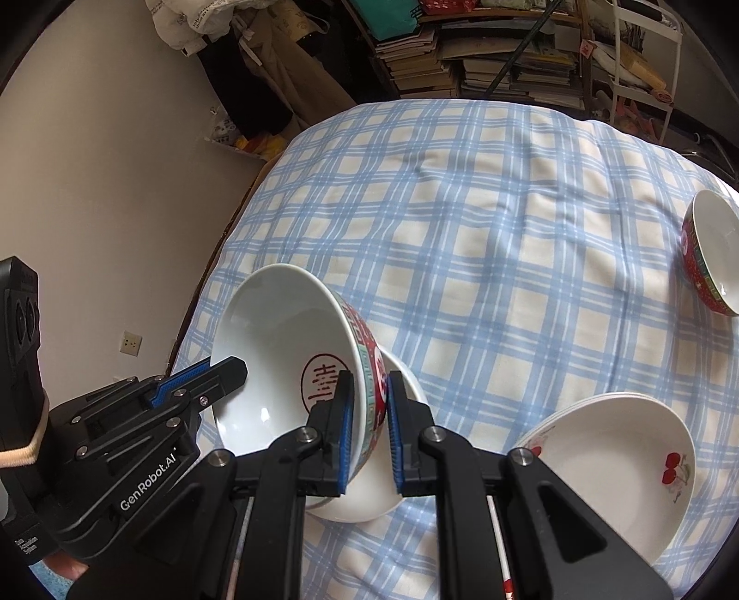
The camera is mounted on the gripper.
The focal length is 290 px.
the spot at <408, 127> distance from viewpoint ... 12.2 inches
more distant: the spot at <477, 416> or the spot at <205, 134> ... the spot at <205, 134>
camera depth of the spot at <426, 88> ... 29.2 inches
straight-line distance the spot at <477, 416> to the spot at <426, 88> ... 39.2 inches
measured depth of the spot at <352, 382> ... 4.3 inches
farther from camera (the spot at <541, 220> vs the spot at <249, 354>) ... the spot at <541, 220>
